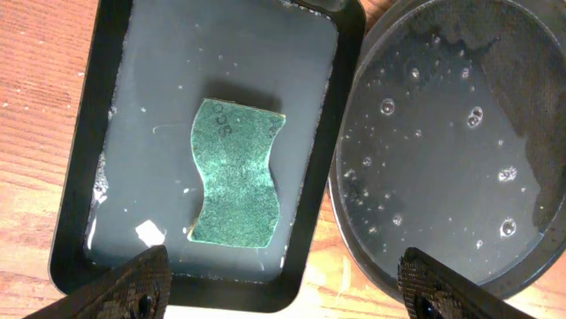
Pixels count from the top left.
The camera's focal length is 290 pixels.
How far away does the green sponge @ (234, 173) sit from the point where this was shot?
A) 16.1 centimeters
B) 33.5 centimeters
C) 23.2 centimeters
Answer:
C
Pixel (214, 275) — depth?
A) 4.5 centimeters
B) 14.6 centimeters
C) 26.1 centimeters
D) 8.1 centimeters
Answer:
C
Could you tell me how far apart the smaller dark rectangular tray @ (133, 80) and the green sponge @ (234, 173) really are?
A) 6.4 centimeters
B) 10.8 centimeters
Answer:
B
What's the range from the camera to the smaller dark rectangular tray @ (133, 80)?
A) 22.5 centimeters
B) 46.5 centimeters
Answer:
A
